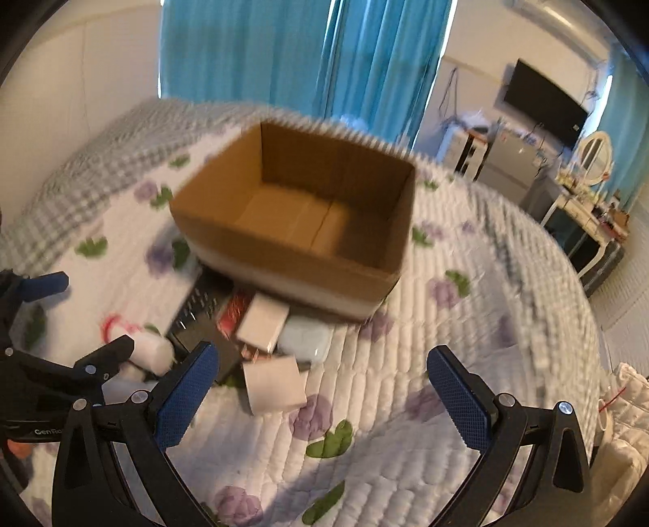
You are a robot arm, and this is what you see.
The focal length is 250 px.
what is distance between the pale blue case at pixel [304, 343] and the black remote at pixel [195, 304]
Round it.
approximately 13 centimetres
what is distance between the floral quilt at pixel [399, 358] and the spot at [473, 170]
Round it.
approximately 170 centimetres
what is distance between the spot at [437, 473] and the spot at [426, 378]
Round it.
approximately 11 centimetres
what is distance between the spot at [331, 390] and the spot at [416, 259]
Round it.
approximately 20 centimetres
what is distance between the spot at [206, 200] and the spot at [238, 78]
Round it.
approximately 133 centimetres
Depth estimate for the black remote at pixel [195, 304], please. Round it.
approximately 25 centimetres
